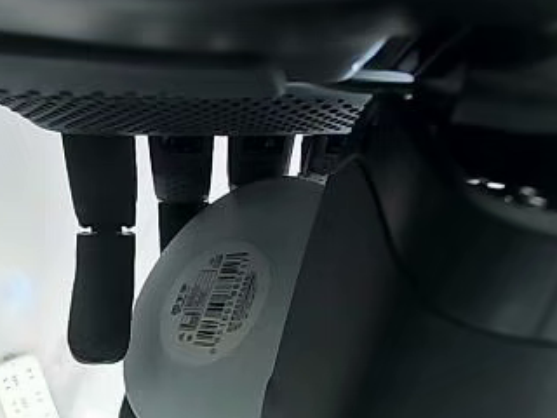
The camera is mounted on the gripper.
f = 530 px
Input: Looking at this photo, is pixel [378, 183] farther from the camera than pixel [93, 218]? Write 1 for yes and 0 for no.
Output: 0
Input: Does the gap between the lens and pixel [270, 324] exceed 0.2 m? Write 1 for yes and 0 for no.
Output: 0
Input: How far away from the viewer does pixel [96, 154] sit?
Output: roughly 0.13 m
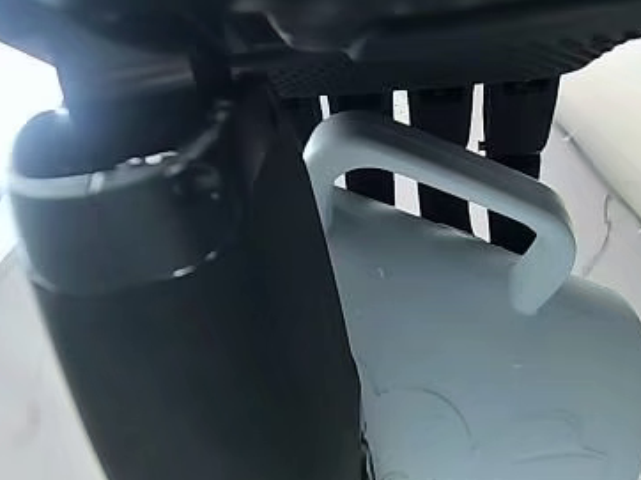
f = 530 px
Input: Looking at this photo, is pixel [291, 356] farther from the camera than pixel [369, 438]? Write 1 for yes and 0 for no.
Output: 0
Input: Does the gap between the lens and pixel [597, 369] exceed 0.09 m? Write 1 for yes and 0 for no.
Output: 1
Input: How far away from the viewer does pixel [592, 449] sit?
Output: roughly 0.12 m
